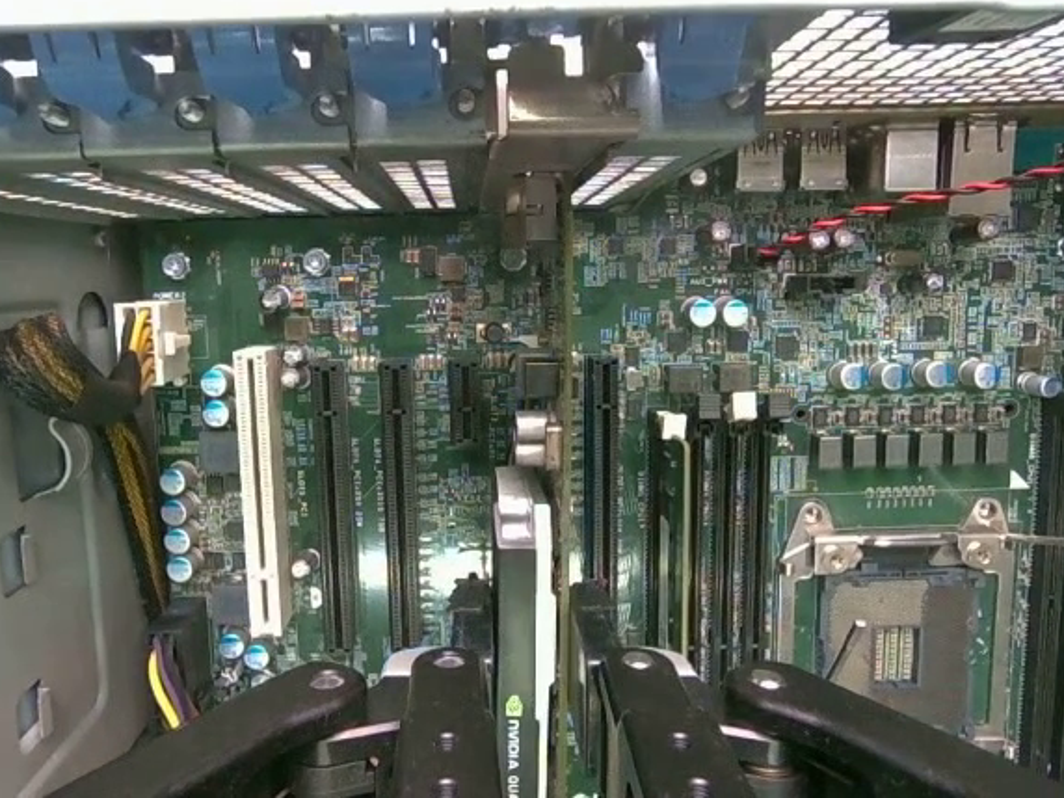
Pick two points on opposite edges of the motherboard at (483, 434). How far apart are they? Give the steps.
Actual span: about 27.8 cm
Edges: (156, 414), (1040, 470)
Span in pixels = sqrt((1040 - 156)^2 + (470 - 414)^2) = 886 px
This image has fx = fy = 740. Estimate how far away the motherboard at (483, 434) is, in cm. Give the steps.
Distance from the camera = focal length * actual span / span in pixels = 740 * 27.8 / 886 = 23.2 cm
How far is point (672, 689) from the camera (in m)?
0.099
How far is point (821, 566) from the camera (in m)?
0.228
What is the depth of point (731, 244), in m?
0.220
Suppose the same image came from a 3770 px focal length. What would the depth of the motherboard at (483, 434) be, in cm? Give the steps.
Distance from the camera = focal length * actual span / span in pixels = 3770 * 27.8 / 886 = 118.3 cm
